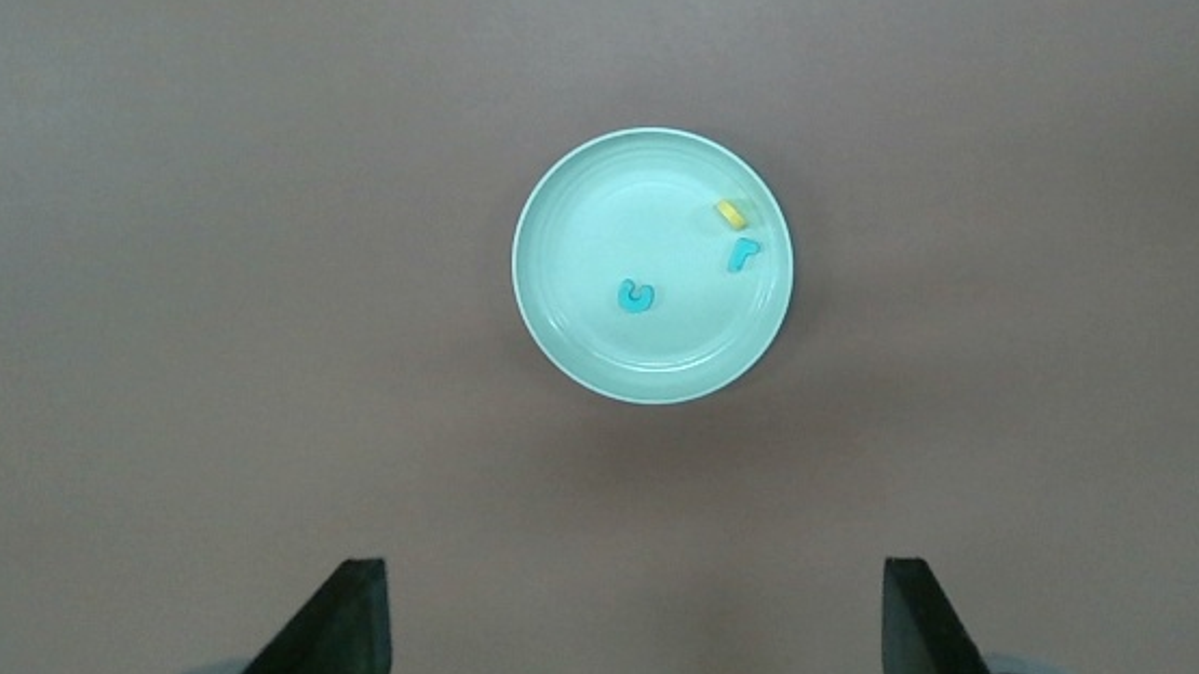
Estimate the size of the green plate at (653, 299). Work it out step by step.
True span ~ 19.7 cm
Edges: (513, 265), (791, 265)
Apparent span = 791 - 513 = 278 px
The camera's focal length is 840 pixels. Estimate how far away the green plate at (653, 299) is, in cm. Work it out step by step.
Distance = focal length * true span / apparent span = 840 * 19.7 / 278 = 59.5 cm
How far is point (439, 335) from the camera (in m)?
0.626
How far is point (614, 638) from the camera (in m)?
0.668
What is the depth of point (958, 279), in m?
0.611
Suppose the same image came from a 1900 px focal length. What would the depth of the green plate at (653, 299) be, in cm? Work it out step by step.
Distance = focal length * true span / apparent span = 1900 * 19.7 / 278 = 134.6 cm
